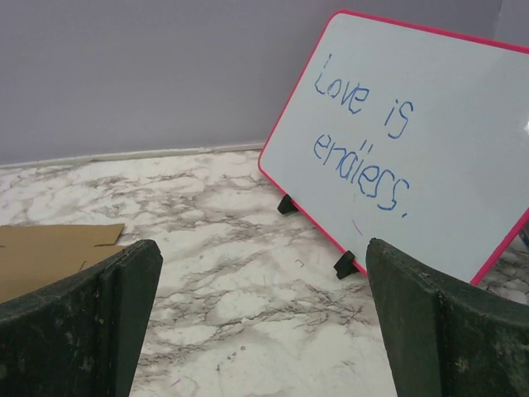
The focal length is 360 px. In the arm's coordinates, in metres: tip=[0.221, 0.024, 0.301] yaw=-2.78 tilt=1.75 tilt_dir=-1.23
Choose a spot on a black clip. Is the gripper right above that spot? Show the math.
Black clip: at (285, 207)
Where the gripper would land: below the picture
Error right in the picture ≈ -0.014 m
Error up in the picture ≈ 0.336 m
Picture right, in the arm's axes = (cos(yaw), sin(yaw)) = (cos(-2.78), sin(-2.78)) = (-0.935, -0.354)
Picture up, in the arm's axes = (-sin(yaw), cos(yaw)) = (0.354, -0.935)
Move = error right × picture right + error up × picture up = -0.014 × (-0.935, -0.354) + 0.336 × (0.354, -0.935) = (0.132, -0.309) m
New position = tip + move = (0.221, 0.024) + (0.132, -0.309) = (0.353, -0.285) m
Distance to move = √(0.132² + (-0.309)²) = 0.336 m
Lined up (within 0.02 m)? 0.336 ≥ 0.02, so no
